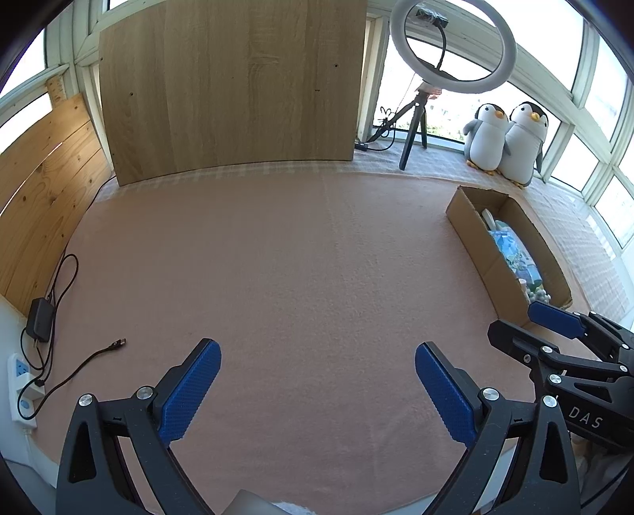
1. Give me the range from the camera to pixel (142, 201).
374 millimeters
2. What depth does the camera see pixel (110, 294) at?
257 millimeters
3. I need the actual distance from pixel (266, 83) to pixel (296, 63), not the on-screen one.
68 millimeters
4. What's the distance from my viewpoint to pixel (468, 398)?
62 millimeters
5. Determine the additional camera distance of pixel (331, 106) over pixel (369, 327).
125 millimeters
